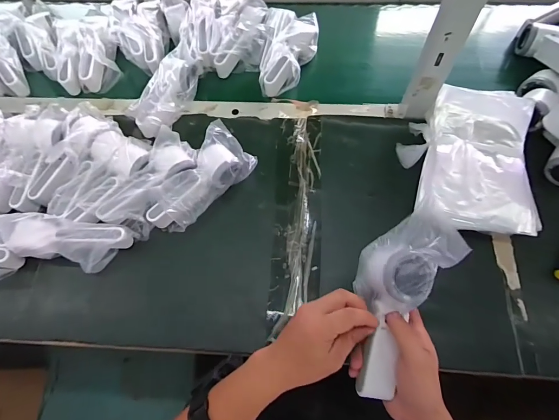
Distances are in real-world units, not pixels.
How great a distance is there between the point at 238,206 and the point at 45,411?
1084 millimetres

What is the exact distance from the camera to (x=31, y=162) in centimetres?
56.1

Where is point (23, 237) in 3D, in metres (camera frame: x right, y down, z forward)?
(-0.373, 0.040, 0.498)

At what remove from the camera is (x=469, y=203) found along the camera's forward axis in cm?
47.8

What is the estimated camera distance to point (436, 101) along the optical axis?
0.54m

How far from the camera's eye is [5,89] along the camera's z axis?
0.69m

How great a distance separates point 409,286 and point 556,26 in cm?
62.7

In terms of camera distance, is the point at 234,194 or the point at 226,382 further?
the point at 234,194

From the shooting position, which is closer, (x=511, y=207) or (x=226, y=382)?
(x=226, y=382)

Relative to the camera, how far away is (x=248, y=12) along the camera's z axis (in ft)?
2.19

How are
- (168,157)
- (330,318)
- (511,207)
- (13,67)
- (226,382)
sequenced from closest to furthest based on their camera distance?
(330,318)
(226,382)
(511,207)
(168,157)
(13,67)

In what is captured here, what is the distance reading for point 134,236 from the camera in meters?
0.53

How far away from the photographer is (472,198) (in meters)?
0.47

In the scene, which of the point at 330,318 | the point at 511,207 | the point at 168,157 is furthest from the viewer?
the point at 168,157

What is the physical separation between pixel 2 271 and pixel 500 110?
2.630 feet

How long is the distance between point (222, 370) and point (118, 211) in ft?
0.95

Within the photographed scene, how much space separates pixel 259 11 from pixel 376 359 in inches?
25.55

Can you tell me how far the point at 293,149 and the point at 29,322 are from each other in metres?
0.49

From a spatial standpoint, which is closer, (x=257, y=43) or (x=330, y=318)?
(x=330, y=318)

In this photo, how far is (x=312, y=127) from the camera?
59.9 cm

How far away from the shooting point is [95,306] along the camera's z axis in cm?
51.6

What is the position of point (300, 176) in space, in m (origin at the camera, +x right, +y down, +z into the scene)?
(0.035, -0.058, 0.570)

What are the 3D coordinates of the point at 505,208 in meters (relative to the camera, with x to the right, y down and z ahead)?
(0.322, -0.002, 0.476)
